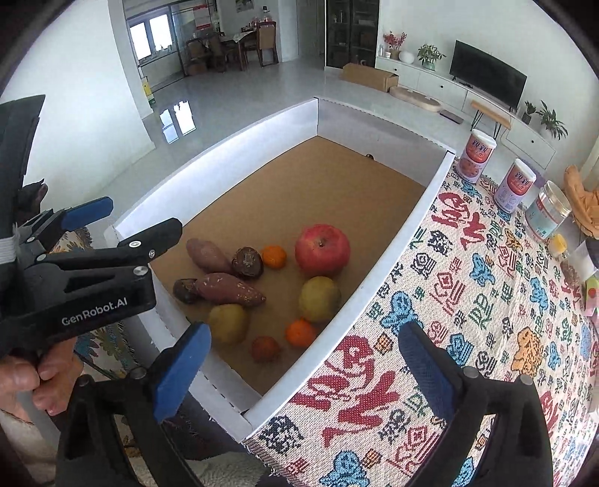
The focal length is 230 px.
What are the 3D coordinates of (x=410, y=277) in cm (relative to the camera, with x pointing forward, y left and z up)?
(30.4, -15.4, -2.8)

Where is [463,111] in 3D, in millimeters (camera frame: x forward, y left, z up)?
(1710, -1799, 1642)

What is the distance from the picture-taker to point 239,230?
0.35 m

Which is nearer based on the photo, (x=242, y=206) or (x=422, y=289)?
(x=422, y=289)

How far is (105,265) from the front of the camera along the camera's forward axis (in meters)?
0.08

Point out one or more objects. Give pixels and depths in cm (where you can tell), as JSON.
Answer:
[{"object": "yellow fruit", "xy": [228, 321], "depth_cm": 23.1}, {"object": "yellow-green fruit", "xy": [319, 297], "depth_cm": 24.2}, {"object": "glass jar", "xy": [549, 209]}, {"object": "white-walled box", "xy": [262, 127], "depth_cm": 35.7}, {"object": "dark orange fruit", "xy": [264, 348], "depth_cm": 23.8}, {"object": "patterned cloth", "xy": [468, 281], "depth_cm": 29.5}]

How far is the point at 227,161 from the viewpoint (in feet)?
1.14

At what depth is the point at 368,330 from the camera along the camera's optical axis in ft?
0.88

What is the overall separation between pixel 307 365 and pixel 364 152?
1.406ft

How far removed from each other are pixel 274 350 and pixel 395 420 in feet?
0.56

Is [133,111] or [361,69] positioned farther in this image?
[361,69]

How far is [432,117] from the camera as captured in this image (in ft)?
5.74

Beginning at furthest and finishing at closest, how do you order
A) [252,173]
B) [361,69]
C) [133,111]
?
[361,69]
[133,111]
[252,173]

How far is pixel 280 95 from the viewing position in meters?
2.01

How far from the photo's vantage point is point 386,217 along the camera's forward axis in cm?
35.4

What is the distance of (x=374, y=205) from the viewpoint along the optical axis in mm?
368

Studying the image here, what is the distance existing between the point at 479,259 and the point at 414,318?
177mm

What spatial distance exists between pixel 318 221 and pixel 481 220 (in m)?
0.34
